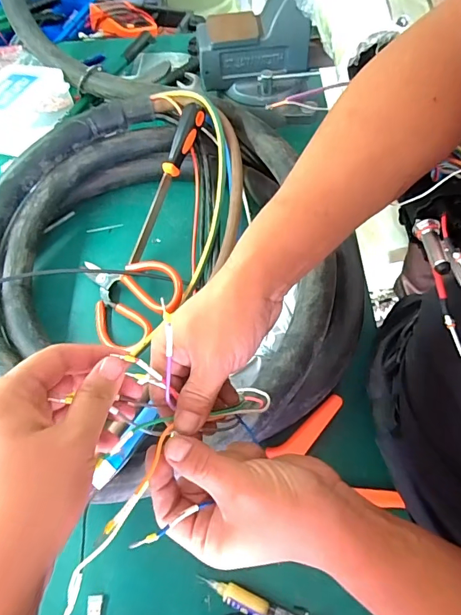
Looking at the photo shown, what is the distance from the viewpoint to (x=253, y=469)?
0.26 m

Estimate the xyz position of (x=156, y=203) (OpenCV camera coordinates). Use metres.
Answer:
(-0.105, -0.150, 0.594)

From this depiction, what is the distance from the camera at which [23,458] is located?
20.8 centimetres

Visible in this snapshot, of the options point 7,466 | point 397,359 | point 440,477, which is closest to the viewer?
point 7,466

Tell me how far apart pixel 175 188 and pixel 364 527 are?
55.1cm

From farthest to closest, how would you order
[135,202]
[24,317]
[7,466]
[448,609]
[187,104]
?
1. [135,202]
2. [187,104]
3. [24,317]
4. [448,609]
5. [7,466]

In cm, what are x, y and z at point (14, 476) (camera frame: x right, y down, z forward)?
(-10.3, 8.0, 20.2)

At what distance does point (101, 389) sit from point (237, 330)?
0.09 meters

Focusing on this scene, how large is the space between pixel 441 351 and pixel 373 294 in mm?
1207

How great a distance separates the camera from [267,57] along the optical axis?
649 mm

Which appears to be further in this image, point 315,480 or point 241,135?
point 241,135

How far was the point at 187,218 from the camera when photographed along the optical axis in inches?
25.16

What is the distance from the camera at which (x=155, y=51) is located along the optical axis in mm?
840

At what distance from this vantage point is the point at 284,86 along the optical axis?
68.5 cm

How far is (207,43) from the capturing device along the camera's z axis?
24.80 inches

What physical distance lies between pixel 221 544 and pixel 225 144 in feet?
1.60

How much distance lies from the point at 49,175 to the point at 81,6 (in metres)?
0.86

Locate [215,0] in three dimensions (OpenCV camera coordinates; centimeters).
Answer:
(-7.0, -142.5, 188.4)

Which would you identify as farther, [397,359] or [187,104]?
[187,104]

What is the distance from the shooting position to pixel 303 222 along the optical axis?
0.27 meters

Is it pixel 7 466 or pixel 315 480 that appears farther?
pixel 315 480

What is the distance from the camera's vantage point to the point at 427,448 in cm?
32.7

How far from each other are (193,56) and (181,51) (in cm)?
6.2
